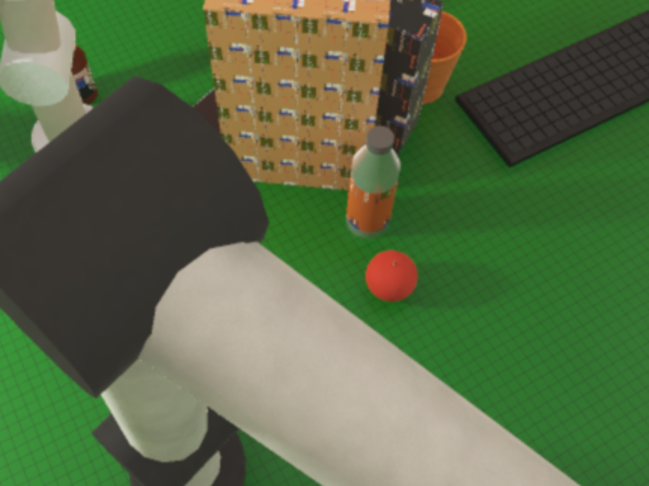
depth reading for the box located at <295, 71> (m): 0.847
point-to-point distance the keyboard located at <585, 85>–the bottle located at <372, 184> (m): 0.406
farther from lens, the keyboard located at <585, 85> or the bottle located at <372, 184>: keyboard
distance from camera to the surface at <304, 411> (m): 0.328
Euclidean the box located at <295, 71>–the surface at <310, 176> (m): 0.200
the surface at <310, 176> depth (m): 1.021
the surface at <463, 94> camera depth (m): 1.107
